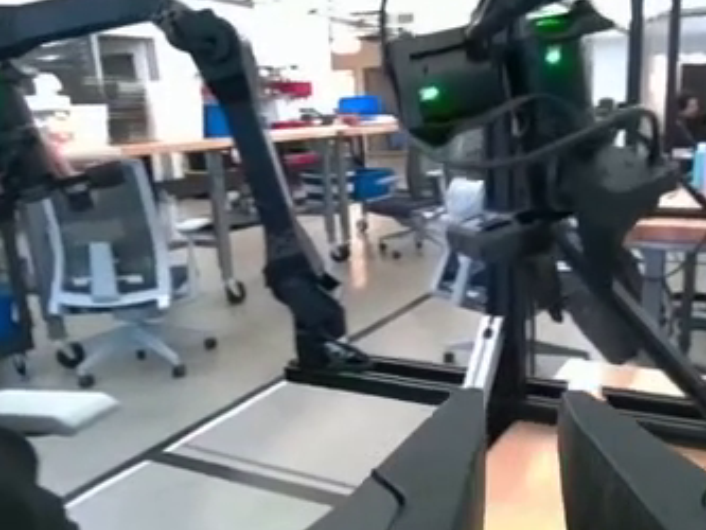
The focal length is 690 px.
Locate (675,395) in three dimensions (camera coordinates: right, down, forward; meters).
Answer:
(0.324, 0.131, 0.648)

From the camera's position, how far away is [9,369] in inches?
130.44

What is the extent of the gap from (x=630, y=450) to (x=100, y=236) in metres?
3.355

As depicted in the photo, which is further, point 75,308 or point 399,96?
point 75,308

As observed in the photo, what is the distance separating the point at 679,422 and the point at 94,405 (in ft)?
2.437

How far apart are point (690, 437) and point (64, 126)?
11.829 feet

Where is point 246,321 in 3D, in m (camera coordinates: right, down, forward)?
(-0.582, 0.324, 4.064)

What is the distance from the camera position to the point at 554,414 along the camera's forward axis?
66.1 cm

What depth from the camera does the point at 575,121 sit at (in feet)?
1.487

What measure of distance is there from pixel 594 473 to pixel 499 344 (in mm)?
593

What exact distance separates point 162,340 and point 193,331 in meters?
0.175

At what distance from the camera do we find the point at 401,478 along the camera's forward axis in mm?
73

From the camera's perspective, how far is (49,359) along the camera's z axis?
3.515m

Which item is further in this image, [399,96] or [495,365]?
[495,365]

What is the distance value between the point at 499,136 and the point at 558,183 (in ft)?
0.171

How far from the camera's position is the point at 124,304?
318.4 centimetres

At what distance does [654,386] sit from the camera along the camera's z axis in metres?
0.688

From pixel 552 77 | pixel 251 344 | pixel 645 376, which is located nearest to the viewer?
pixel 552 77

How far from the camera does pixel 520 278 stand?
2.183 feet

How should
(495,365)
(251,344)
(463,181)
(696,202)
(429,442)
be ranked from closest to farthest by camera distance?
(429,442) → (463,181) → (495,365) → (696,202) → (251,344)

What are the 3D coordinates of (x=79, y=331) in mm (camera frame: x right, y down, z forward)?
(-1345, 342, 3692)

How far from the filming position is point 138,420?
2.832m

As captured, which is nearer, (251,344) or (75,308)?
(75,308)
